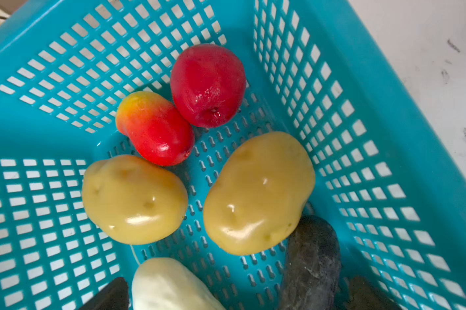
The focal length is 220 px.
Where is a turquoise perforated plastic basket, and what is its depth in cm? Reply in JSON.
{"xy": [34, 211], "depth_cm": 17.6}
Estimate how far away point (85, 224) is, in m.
0.203
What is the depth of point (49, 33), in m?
0.151
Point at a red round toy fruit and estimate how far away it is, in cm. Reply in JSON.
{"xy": [207, 86], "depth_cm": 15.8}
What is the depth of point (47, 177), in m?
0.196
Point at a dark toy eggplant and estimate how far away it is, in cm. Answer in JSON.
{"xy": [309, 279], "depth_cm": 14.3}
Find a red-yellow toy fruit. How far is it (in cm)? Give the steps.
Location: (155, 128)
Endpoints: (127, 96), (184, 159)
Apparent size = √((184 - 127)² + (159 - 96)²) = 85 px
Physical size ≈ 7.1 cm
Depth = focal length × physical size / apparent size = 220 × 7.1 / 85 = 18.4 cm
